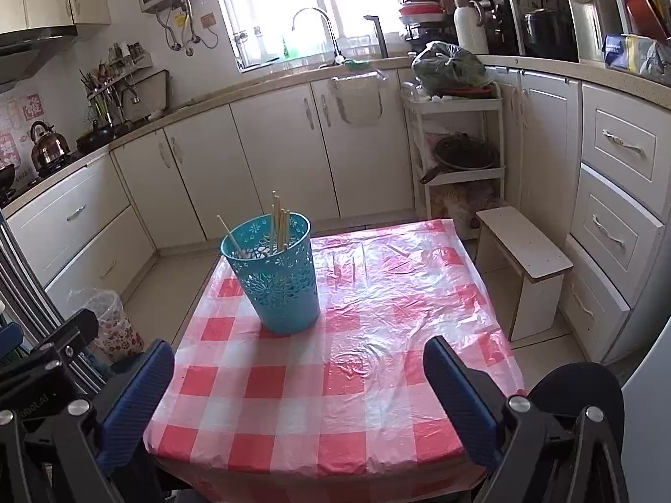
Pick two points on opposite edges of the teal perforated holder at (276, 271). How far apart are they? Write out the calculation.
True size ≈ 19.2 cm
Edge pixels: (263, 215), (276, 333)
Apparent size = sqrt((276 - 263)^2 + (333 - 215)^2) = 119 px
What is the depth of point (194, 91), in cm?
167.0
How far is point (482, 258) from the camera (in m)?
0.979
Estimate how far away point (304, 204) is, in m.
1.484
